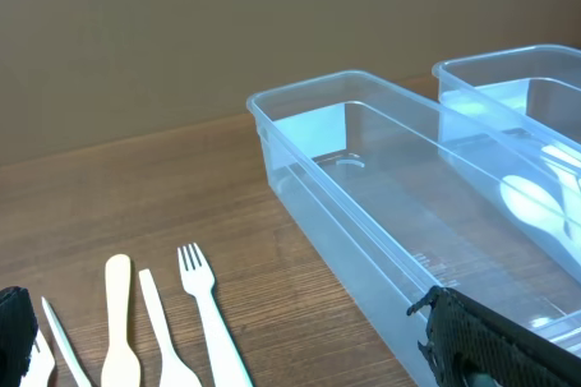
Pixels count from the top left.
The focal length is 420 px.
<question>my fingertips and the container @ [420, 199], less than 20 centimetres apart?
a. No
b. Yes</question>
<answer>a. No</answer>
<question>my fingertips and the white fork @ [227, 356], less than 15 centimetres apart?
a. Yes
b. No</question>
<answer>b. No</answer>
<question>my fingertips and the white plastic utensil @ [120, 368], less than 10 centimetres apart?
a. Yes
b. No</question>
<answer>b. No</answer>
